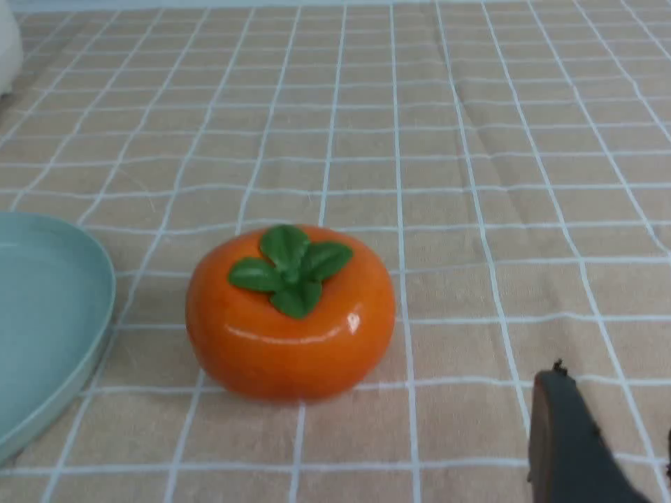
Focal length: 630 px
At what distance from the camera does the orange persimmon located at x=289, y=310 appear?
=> 0.238 metres
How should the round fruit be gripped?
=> Close the gripper gently around its sides, keeping clear of the leaves on top.
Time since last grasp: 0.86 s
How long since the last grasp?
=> 0.86 s
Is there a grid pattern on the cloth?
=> Yes, there is.
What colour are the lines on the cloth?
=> The lines on the cloth are white.
